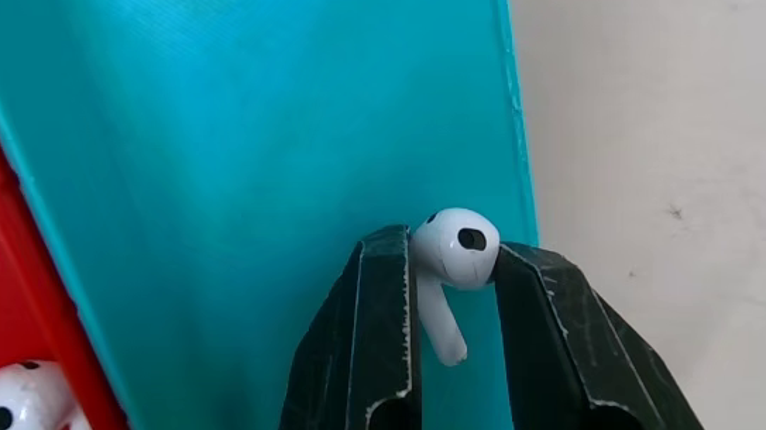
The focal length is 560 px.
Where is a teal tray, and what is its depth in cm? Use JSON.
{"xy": [237, 121], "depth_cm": 9.7}
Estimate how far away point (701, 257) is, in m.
0.142
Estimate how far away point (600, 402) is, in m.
0.061
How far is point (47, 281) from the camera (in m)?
0.075
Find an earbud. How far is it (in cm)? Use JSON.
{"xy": [452, 254], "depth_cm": 9.2}
